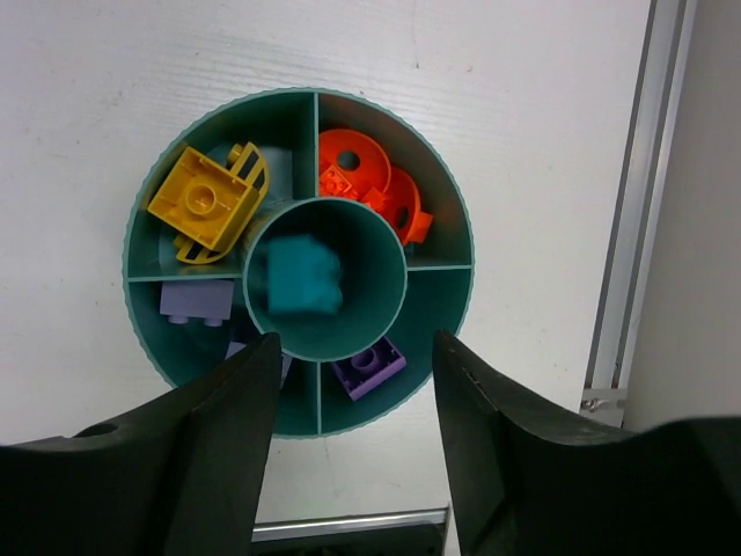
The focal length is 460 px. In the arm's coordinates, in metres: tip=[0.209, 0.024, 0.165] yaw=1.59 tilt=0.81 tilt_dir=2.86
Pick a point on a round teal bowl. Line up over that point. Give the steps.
Round teal bowl: at (397, 272)
Going straight down, the gripper lands at: (296, 288)
Offset right in the image ≈ 0.025 m
Offset up in the image ≈ 0.019 m
Image right, in the arm's axes = (cos(yaw), sin(yaw)) = (cos(1.59), sin(1.59)) = (-0.019, 1.000)
Image up, in the arm's axes = (-sin(yaw), cos(yaw)) = (-1.000, -0.019)
Move = offset right * image right + offset up * image up = 0.025 * (-0.019, 1.000) + 0.019 * (-1.000, -0.019) = (-0.019, 0.025) m
Target = tip + move = (0.209, 0.024) + (-0.019, 0.025) = (0.190, 0.049) m
Distance to move = sqrt((-0.019)^2 + 0.025^2) = 0.031 m
Lined up before moving (within 0.02 m)? 0.031 >= 0.02, so no
